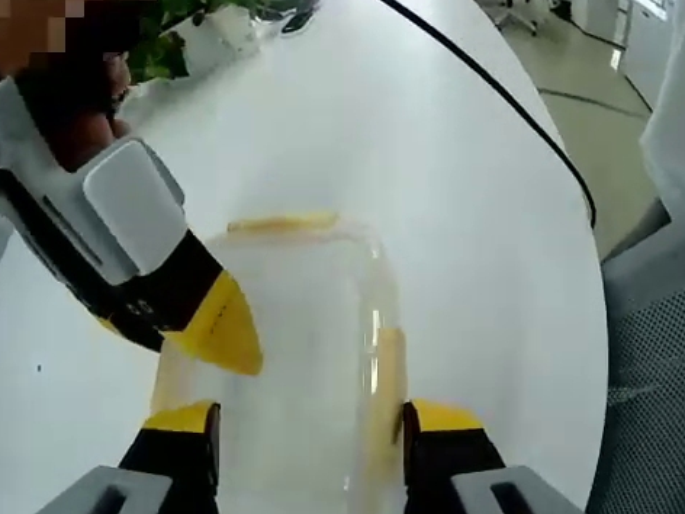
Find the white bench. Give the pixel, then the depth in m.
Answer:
(449, 143), 0.259 m

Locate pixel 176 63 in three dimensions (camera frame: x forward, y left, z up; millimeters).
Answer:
(412, 293, 352)

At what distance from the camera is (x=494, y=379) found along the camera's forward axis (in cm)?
16.4

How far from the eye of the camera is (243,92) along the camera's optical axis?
0.40m

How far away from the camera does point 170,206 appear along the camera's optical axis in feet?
0.23

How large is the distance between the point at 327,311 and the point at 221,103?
36.6 centimetres

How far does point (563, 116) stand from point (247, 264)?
1.73 metres

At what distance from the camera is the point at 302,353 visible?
0.651 feet

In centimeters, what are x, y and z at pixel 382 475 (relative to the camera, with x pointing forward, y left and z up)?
(15.2, -2.6, -13.2)

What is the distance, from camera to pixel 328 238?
23.7 cm

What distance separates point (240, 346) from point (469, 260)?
165 millimetres

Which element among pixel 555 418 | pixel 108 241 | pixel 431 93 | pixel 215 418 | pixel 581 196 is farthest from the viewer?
pixel 431 93

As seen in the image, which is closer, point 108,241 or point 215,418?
point 108,241

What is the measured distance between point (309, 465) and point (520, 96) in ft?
1.32

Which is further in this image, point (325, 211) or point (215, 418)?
point (325, 211)

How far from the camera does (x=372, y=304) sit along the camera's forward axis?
206mm

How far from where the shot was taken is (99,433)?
0.19 meters

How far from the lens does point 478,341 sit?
0.582 feet
